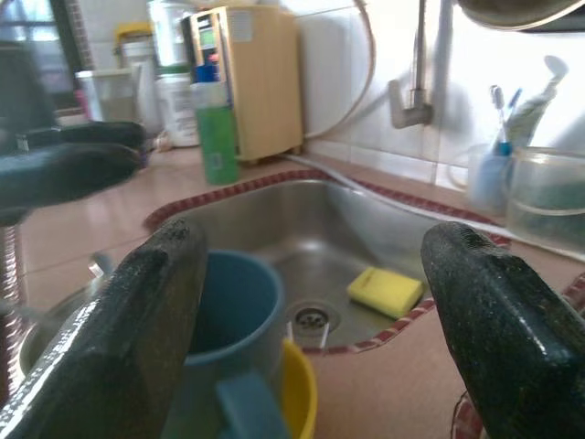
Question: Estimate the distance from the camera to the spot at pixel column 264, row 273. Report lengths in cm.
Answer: 19 cm

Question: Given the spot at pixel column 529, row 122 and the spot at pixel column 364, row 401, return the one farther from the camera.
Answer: the spot at pixel column 529, row 122

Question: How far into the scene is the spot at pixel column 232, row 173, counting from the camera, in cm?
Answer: 66 cm

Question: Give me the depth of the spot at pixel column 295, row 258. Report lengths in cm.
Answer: 70 cm

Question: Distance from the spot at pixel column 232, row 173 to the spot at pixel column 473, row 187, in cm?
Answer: 39 cm

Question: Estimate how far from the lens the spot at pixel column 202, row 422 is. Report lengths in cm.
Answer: 13 cm

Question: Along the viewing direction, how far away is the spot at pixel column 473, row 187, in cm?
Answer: 47 cm

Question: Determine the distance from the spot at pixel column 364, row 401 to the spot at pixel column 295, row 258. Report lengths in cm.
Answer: 47 cm

